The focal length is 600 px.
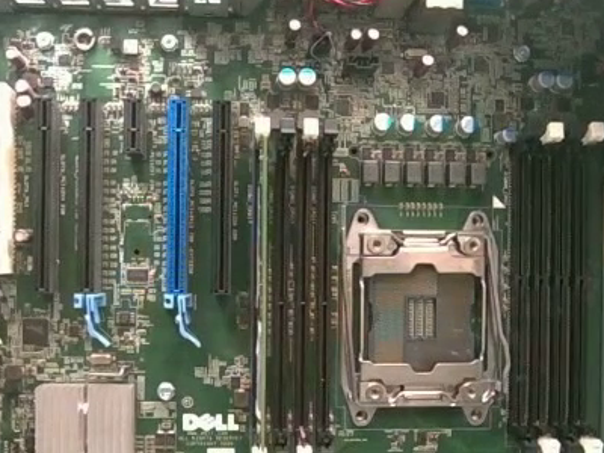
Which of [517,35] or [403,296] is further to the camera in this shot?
[517,35]

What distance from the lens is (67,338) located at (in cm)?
27.1

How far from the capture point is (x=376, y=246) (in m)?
0.29

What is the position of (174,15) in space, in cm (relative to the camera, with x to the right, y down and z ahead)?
(-6.1, -10.1, 29.0)

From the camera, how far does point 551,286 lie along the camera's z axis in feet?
0.98

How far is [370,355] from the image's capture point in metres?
0.28

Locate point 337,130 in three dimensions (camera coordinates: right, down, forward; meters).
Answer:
(0.016, -0.043, 0.275)

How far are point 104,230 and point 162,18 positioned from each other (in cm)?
10.5

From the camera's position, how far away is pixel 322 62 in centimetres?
29.7

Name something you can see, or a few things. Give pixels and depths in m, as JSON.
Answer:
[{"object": "ram", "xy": [258, 293], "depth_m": 0.281}]

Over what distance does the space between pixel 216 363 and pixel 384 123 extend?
5.48 inches

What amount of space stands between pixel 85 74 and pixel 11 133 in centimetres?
4.5

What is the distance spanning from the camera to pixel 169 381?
275 mm

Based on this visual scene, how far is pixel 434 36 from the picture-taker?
304mm

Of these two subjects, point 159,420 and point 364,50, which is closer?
point 159,420

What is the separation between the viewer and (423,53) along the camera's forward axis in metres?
0.30
